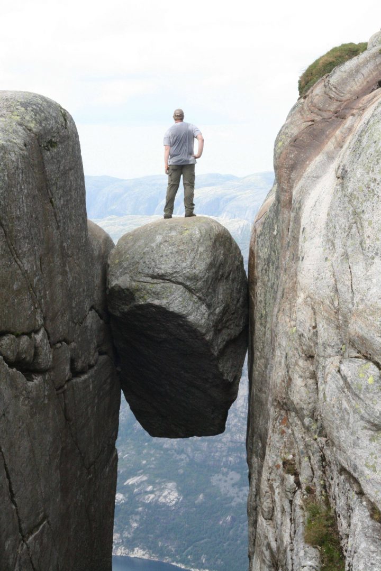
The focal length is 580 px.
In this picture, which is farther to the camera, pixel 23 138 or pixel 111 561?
pixel 111 561

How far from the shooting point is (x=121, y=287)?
20.3 m

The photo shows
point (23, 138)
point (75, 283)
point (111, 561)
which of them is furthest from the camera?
point (111, 561)

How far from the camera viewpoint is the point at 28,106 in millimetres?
15562

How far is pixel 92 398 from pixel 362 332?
37.3 ft

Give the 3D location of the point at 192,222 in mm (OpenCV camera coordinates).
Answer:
(67, -2286, 20922)

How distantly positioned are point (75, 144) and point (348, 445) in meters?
12.1

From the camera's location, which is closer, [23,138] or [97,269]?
[23,138]

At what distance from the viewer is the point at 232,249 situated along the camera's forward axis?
21.3m

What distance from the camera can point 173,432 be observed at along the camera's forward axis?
25.5 meters

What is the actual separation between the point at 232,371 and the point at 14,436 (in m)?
10.1

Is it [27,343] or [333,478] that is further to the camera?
[27,343]

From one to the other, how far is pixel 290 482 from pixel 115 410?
1033cm

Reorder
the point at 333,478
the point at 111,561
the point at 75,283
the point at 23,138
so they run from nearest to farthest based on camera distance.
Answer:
the point at 333,478 → the point at 23,138 → the point at 75,283 → the point at 111,561

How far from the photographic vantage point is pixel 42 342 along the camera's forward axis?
1567 cm

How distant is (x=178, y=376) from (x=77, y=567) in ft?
24.6

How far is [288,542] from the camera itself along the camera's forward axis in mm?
13609

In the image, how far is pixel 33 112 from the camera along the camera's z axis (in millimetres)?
15594

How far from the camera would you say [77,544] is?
19.2m

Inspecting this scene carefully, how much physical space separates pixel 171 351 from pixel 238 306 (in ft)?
9.81

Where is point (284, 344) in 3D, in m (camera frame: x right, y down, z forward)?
(2.45, 1.54, 15.11)

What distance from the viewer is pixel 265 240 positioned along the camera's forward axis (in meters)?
19.9

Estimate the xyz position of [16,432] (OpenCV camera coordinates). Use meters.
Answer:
(-4.31, 3.64, 14.30)
